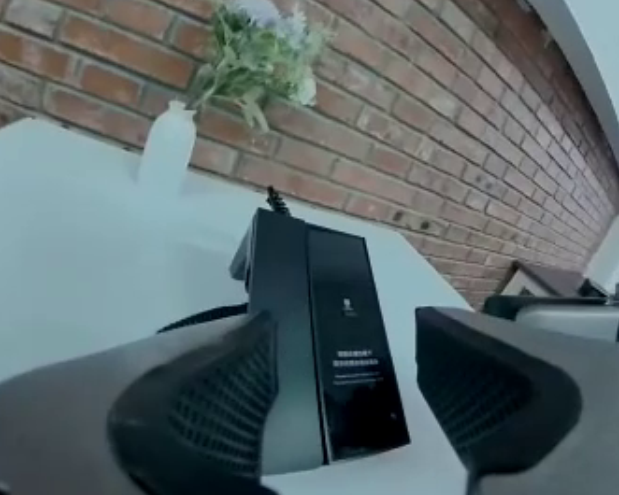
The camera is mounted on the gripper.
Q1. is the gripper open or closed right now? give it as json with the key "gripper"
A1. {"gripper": "open"}

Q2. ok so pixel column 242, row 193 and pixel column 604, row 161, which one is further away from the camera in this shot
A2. pixel column 604, row 161

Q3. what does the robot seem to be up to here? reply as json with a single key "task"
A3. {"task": "reaching for the black device on the table"}

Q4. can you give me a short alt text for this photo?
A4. a gripper reaches over a white table toward a dark device with a screen, with a brick wall behind.

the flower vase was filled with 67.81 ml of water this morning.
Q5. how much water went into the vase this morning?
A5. the vase was filled with 67.81 ml of water.

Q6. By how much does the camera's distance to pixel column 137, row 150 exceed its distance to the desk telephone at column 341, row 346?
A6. 22.2 centimetres

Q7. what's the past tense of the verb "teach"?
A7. the past tense of "teach" is "taught".

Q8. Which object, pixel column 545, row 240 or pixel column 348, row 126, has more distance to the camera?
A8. pixel column 545, row 240

